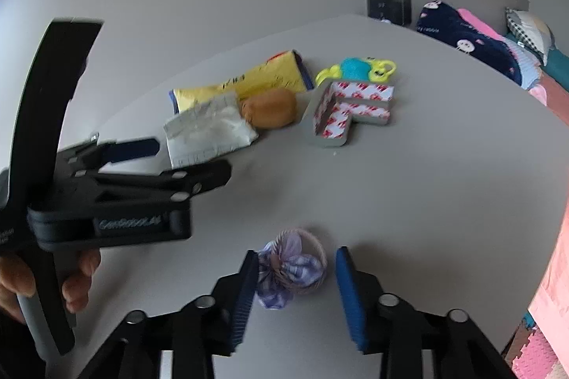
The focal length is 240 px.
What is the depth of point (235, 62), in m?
0.310
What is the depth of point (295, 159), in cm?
17.7
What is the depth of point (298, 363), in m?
0.100
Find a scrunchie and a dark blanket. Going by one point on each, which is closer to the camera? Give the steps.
Scrunchie: pixel (288, 271), depth ~ 11.5 cm
Dark blanket: pixel (440, 20), depth ~ 39.4 cm
Depths: 11.5 < 39.4
Closer to the camera: scrunchie
